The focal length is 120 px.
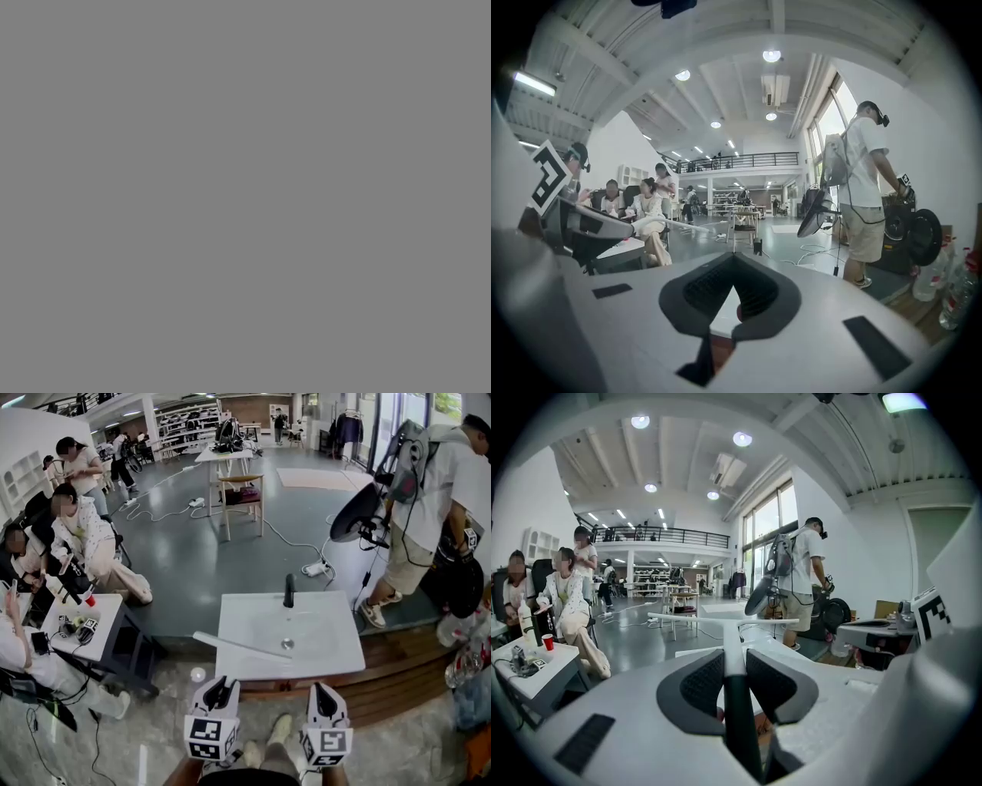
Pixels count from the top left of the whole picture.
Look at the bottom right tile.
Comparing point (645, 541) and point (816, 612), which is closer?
point (816, 612)

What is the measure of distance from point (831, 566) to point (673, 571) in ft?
10.31

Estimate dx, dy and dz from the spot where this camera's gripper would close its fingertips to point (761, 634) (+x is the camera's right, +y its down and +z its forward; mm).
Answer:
(433, 692, 1799)

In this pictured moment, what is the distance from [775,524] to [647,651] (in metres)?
4.61

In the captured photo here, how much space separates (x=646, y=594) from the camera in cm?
520.1

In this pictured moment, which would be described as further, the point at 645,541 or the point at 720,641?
the point at 645,541

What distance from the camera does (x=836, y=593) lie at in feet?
6.01

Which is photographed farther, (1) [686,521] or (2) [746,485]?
(1) [686,521]

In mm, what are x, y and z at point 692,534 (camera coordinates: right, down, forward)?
(-2208, -2882, 5417)

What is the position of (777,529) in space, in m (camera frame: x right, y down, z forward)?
(1.371, -2.030, 3.447)

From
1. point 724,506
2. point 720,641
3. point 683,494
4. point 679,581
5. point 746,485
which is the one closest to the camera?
point 720,641

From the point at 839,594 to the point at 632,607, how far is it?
5.41 m

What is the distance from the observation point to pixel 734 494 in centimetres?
450.7

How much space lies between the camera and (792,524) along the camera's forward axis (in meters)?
2.90

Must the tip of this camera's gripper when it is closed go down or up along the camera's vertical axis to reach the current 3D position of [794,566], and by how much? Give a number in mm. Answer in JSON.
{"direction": "up", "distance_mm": 271}

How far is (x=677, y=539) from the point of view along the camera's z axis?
522.1 centimetres

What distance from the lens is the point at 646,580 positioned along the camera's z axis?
5.04m

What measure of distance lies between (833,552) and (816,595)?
1102 mm

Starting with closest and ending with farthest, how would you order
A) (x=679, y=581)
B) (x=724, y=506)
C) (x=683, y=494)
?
(x=679, y=581) → (x=683, y=494) → (x=724, y=506)

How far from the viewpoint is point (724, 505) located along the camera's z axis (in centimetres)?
576.8

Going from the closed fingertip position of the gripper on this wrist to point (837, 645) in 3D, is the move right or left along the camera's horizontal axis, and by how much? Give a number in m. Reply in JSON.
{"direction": "right", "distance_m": 1.419}

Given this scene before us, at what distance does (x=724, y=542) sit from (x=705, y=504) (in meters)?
2.38

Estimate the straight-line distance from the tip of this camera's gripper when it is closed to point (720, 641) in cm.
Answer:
165.7

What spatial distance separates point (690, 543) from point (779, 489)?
14.856ft

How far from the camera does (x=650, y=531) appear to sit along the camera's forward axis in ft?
15.48

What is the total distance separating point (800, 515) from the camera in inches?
93.81

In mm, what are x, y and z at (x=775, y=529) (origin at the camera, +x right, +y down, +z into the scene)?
(1361, -2132, 3634)
